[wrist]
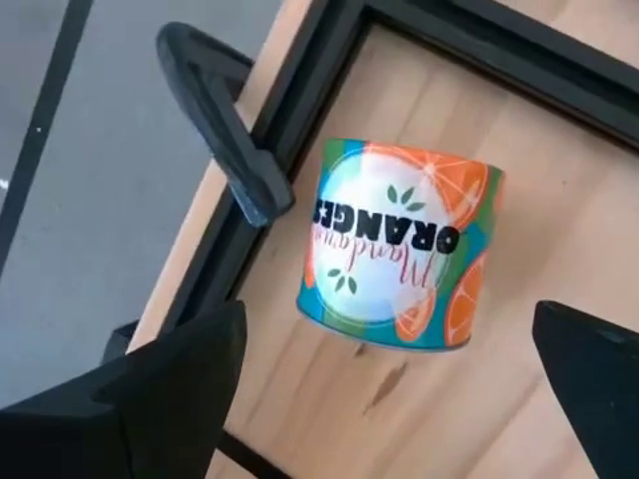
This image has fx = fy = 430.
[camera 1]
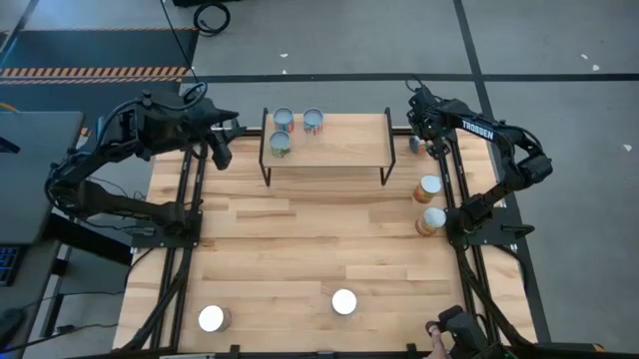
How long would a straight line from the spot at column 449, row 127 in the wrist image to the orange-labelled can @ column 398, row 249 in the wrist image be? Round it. 3 in
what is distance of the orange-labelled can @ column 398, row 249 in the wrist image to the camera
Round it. 5 in
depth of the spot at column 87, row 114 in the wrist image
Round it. 53 in
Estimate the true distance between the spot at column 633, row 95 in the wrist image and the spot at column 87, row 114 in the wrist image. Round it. 58 in
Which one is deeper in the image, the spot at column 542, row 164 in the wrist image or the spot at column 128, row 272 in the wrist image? The spot at column 128, row 272 in the wrist image
